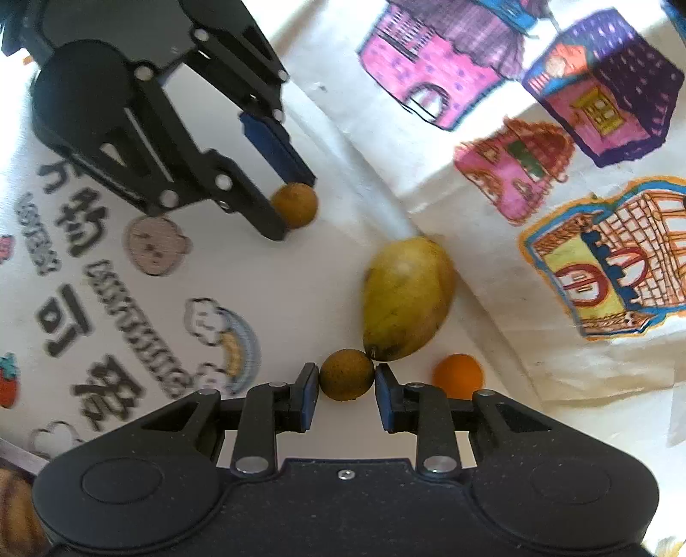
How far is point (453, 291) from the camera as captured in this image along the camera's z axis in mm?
171

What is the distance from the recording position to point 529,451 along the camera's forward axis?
0.053m

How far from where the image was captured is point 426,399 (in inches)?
3.63

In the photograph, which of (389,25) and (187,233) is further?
(187,233)

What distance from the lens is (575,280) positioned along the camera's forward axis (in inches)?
5.35

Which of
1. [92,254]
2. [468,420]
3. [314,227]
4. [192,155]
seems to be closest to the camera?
[468,420]

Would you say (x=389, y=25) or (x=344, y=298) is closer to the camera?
(x=389, y=25)

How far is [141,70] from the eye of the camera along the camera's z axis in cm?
8.5

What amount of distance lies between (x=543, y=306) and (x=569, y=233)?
0.166 feet

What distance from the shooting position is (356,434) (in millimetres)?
170

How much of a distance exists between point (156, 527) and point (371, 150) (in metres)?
0.189

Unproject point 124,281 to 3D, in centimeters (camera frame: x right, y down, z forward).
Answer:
(-11.6, -0.7, 14.0)

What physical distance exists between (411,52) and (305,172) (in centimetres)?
8.9

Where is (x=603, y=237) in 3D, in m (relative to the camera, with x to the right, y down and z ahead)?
(0.121, -0.027, 0.113)

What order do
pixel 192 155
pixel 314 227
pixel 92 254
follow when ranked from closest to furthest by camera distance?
pixel 192 155
pixel 92 254
pixel 314 227

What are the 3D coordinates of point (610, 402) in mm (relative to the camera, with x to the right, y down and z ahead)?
(186, 75, 160)

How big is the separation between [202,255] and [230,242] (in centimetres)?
1.8

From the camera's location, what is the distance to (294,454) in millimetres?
154

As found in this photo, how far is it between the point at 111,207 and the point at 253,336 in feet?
0.376

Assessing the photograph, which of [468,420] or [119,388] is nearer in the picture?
[468,420]

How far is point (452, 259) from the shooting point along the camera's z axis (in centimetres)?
18.4

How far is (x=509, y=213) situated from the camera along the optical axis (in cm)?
14.3

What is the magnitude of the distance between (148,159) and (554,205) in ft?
0.567
